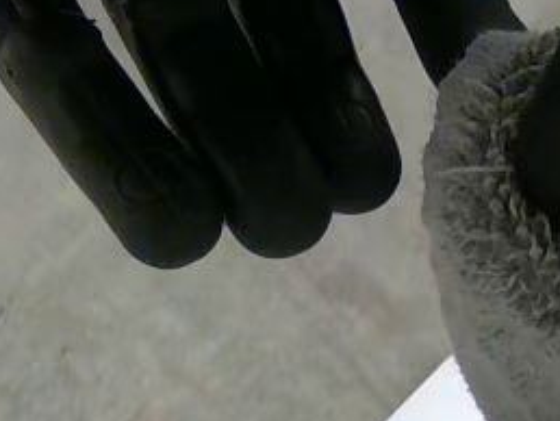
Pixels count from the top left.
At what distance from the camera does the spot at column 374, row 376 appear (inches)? 26.8 in
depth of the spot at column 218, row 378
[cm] 64.7 cm
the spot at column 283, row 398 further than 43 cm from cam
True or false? true
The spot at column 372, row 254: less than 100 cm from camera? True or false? true
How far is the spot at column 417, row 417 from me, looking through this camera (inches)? 25.5 in
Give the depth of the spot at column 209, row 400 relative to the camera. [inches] 25.3 in
